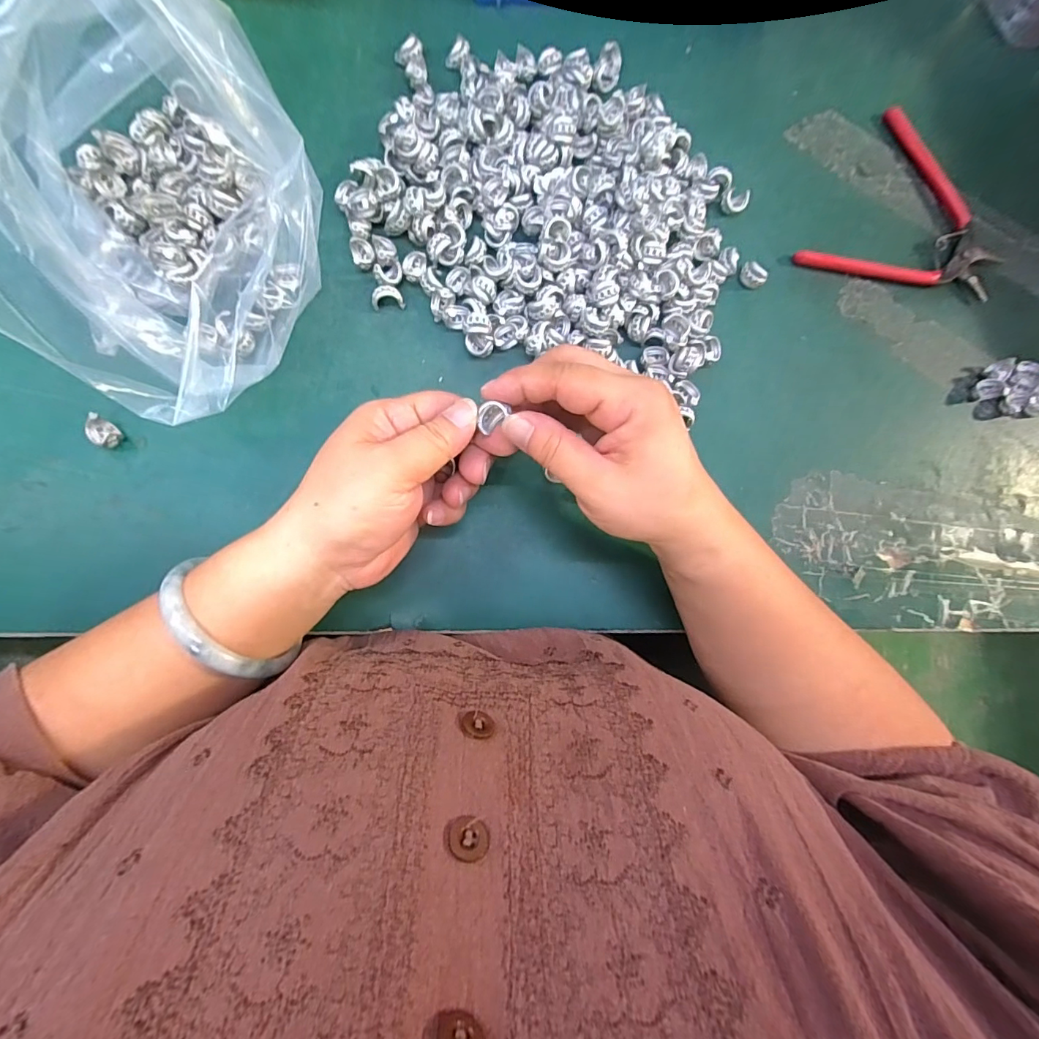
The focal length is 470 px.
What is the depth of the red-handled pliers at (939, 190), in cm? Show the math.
Opposite edges: (901, 108), (800, 267)
True span parallel to the image plane ≈ 13.3 cm
Span in pixels = √((901 − 800)² + (267 − 108)²) = 188 px
Depth = focal length × true span / span in pixels = 470 × 13.3 / 188 = 33.2 cm
